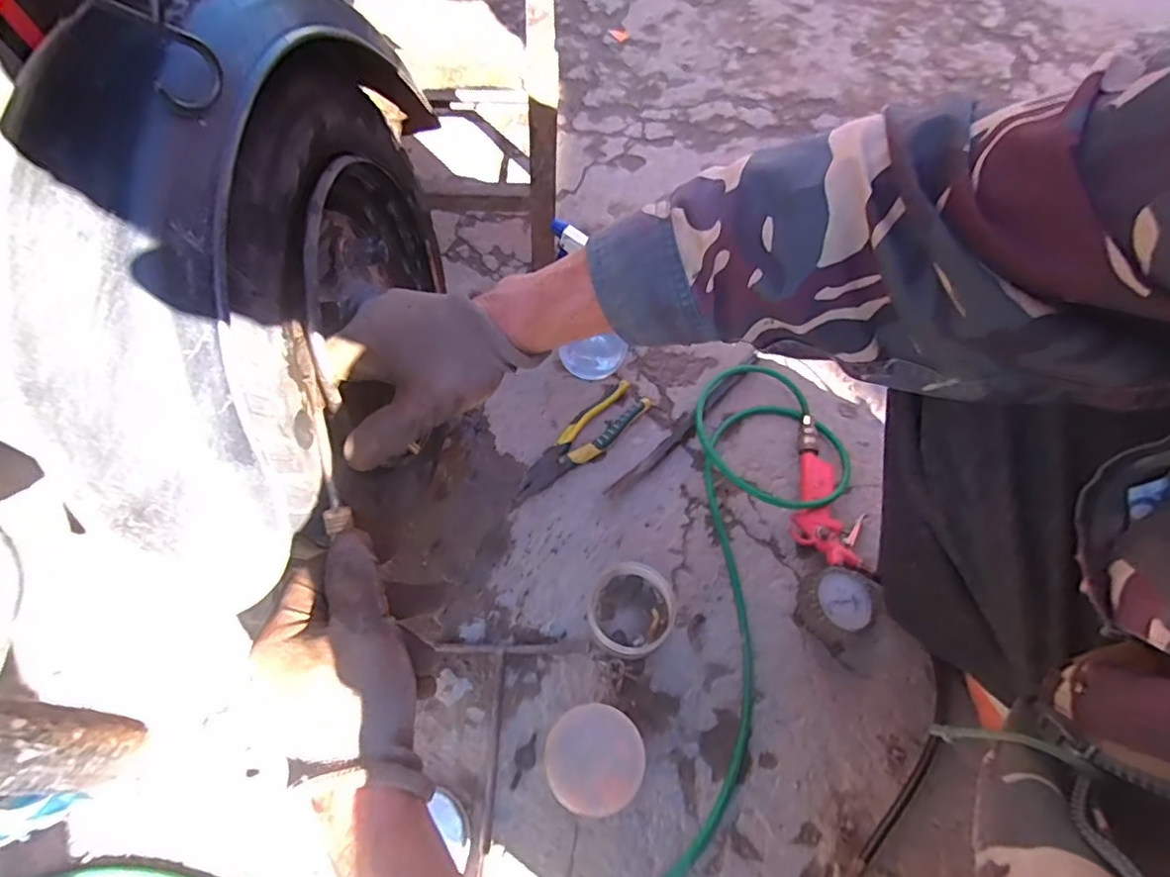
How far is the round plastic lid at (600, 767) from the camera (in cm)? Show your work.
Edge pixels: (594, 702), (594, 818)
Actual span across the view ~ 9.7 cm
Span in the image = 818 - 702 = 116 px
Focal length ~ 590 px
Depth = focal length * actual span / span in the image = 590 * 9.7 / 116 = 49.3 cm
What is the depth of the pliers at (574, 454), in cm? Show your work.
Edge pixels: (516, 502), (632, 386)
Actual span across the view ~ 19.0 cm
Span in the image = sqrt((632 - 516)**2 + (502 - 386)**2) = 164 px
Depth = focal length * actual span / span in the image = 590 * 19.0 / 164 = 68.4 cm
